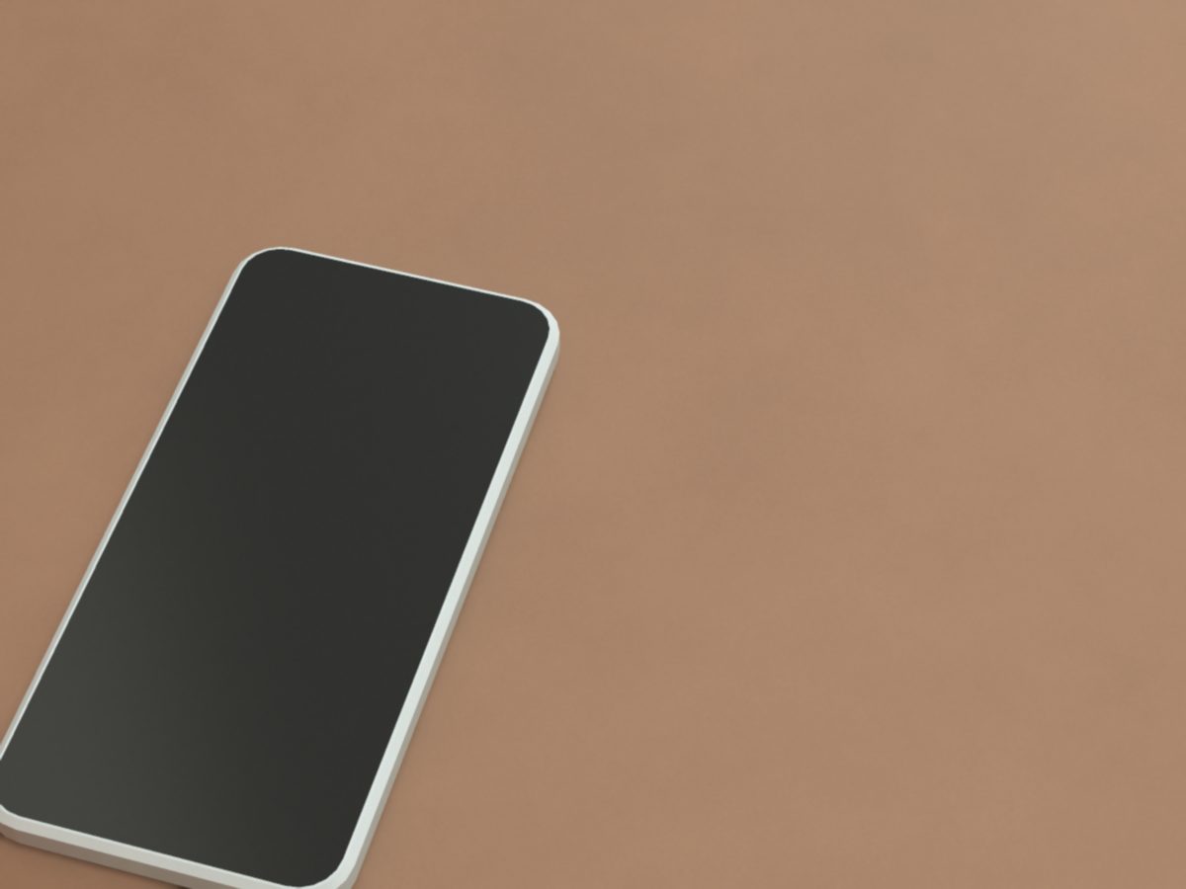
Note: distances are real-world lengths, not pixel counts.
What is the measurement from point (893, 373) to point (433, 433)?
0.323 ft

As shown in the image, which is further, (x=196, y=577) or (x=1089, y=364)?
(x=1089, y=364)

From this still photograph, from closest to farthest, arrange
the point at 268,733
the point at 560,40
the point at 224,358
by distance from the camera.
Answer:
the point at 268,733
the point at 224,358
the point at 560,40

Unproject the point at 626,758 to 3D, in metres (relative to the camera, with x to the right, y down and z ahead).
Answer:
(0.006, 0.059, 0.531)

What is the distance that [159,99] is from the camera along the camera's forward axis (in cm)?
63.9

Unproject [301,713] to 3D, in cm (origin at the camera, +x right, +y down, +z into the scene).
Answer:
(-5.5, 5.1, 52.7)

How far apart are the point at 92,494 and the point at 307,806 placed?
0.304 feet

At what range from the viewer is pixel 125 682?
0.532 metres

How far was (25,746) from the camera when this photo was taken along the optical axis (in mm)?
523

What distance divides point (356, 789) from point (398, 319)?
0.114 m

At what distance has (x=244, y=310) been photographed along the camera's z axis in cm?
58.9

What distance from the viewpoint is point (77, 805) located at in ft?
1.690

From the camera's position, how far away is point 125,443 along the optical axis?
1.896 feet

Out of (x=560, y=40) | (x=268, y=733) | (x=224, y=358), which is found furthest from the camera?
(x=560, y=40)

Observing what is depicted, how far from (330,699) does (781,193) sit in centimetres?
16.6

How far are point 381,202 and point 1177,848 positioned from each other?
22.5cm

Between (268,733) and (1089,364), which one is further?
(1089,364)

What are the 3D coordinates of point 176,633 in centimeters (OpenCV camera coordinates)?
(-8.0, 3.6, 53.9)

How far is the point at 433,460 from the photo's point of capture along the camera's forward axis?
1.852ft

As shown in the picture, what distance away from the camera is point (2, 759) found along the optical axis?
1.710 ft

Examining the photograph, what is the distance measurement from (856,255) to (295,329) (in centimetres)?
12.3

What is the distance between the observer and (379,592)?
545mm
